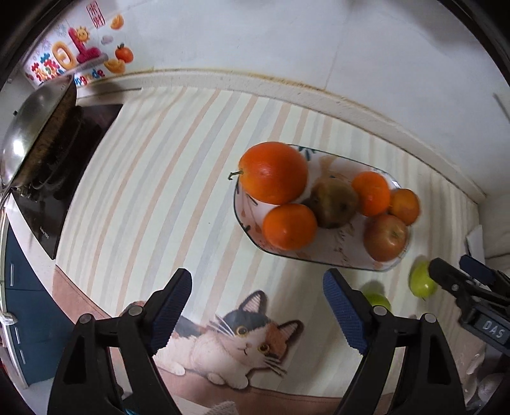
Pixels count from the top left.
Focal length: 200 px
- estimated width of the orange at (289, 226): 62 mm
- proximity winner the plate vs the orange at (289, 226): the orange
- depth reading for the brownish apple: 198 mm
